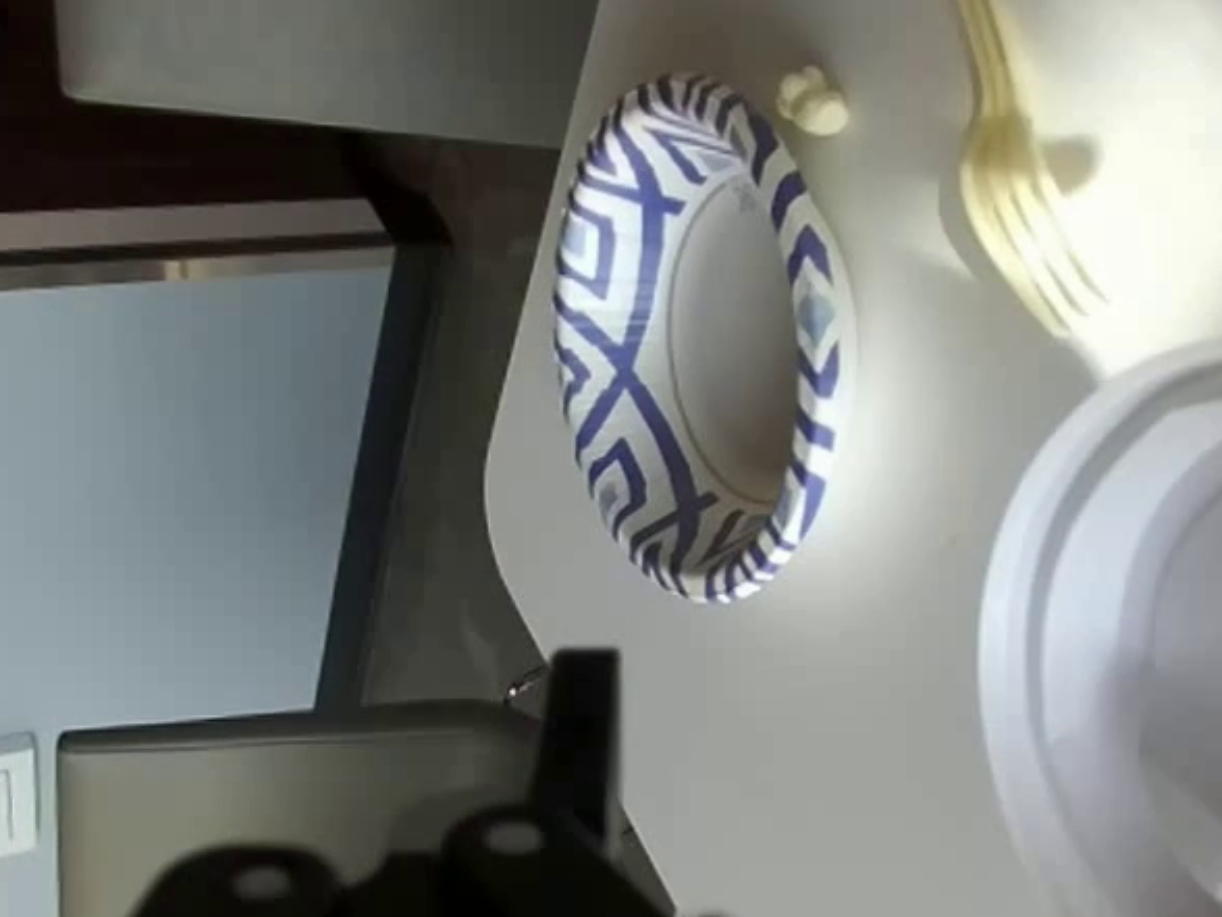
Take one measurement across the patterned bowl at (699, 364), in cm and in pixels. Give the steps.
True size ~ 14.7 cm
Opposite edges: (691, 75), (715, 602)
Apparent size = sqrt((715 - 691)**2 + (602 - 75)**2) = 528 px
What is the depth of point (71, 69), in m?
0.892
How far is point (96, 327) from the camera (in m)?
2.186
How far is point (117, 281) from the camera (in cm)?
214.9
